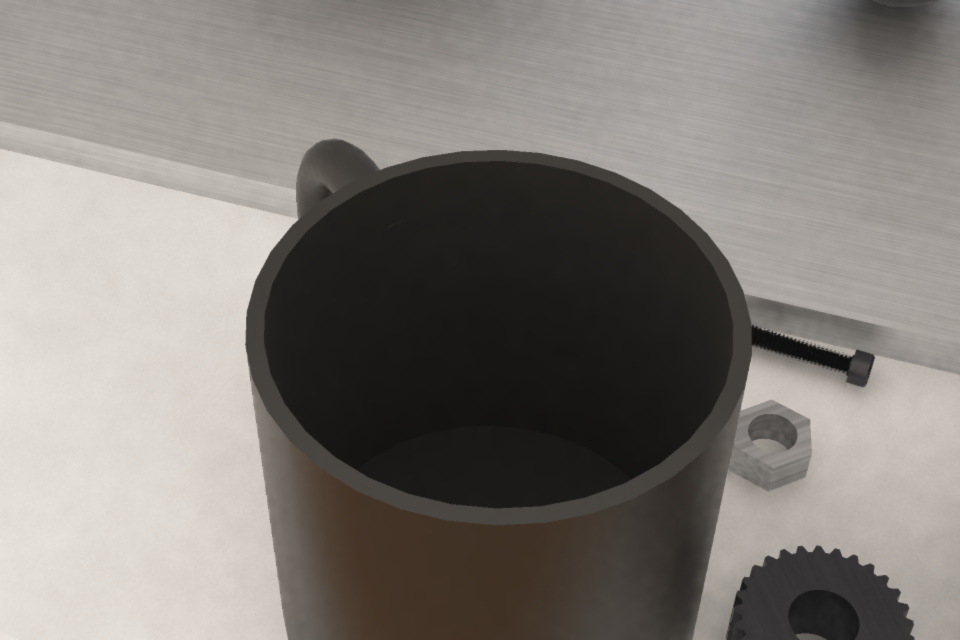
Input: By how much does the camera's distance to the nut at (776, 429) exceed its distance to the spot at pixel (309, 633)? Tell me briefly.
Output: Estimated 58 mm.
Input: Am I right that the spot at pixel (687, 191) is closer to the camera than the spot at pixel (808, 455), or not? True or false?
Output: False.
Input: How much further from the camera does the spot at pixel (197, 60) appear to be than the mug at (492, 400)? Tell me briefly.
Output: Around 80 mm deeper.
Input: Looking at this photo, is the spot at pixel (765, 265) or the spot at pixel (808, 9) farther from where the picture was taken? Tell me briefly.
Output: The spot at pixel (808, 9) is the more distant one.
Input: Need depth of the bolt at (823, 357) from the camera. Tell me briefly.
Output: It's roughly 359 mm from the lens.
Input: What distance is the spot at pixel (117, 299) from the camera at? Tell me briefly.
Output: The spot at pixel (117, 299) sits about 375 mm away.
